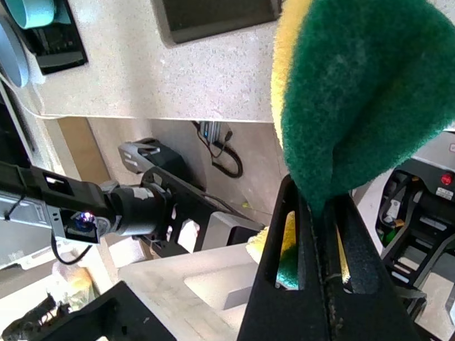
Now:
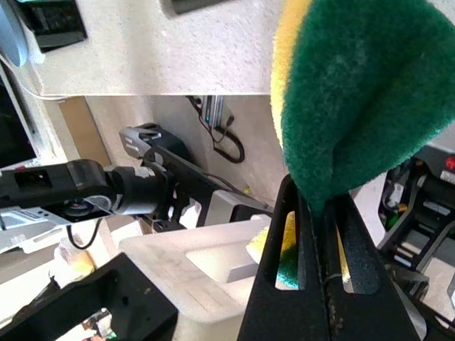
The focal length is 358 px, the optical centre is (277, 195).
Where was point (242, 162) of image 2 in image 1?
[241, 177]
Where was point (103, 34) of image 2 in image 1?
[104, 59]
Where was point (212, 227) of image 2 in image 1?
[210, 251]
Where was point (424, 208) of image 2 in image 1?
[421, 223]
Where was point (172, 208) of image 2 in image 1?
[170, 227]
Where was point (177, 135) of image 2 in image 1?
[176, 149]
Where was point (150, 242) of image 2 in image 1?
[149, 269]
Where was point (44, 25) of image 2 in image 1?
[46, 48]
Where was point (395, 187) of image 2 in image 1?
[392, 203]
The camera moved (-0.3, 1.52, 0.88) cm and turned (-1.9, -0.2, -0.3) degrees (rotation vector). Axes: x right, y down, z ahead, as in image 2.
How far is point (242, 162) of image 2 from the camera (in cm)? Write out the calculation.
Same point in image 1: (241, 177)
Lens distortion: small
Corrected for the turn = (241, 177) rotated by (1.9, 0.2, 0.3) degrees = (242, 165)
Shift in y = 165 − 162 = 3 px, too small to triangulate
Depth ≈ 189.9 cm
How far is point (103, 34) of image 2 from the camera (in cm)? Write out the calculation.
Same point in image 1: (104, 59)
Lens distortion: small
Corrected for the turn = (104, 59) rotated by (1.9, 0.2, 0.3) degrees = (104, 45)
Shift in y = 45 − 34 = 11 px
Pixels from centre = 45 − 195 = -150 px
Depth = (focal length × move down − pixels from centre × move ahead) ÷ shift = (358 × 1.52 − (-150) × 0.88) ÷ 11 = (544.16 − (-132)) ÷ 11 = 676.16 ÷ 11 = 61.5 cm
